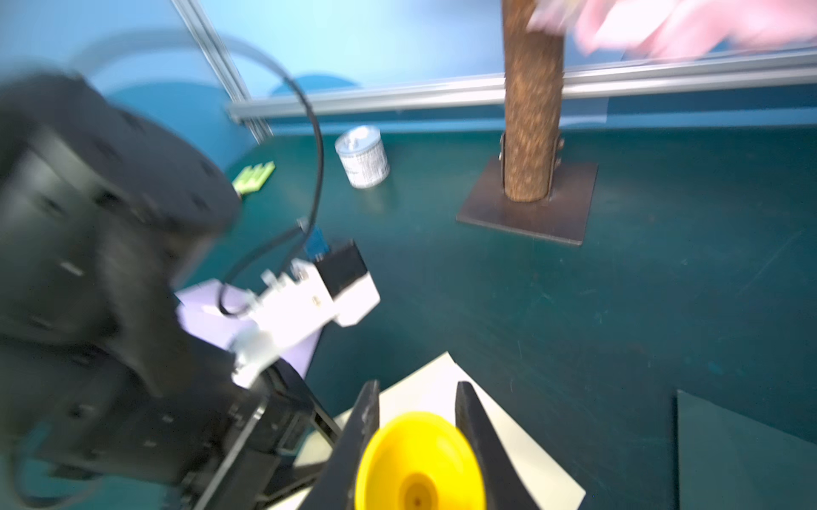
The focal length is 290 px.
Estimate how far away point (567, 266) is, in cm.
30.2
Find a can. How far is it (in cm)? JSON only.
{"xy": [358, 145], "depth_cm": 46.3}
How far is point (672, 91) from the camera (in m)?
0.39
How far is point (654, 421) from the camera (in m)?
0.20
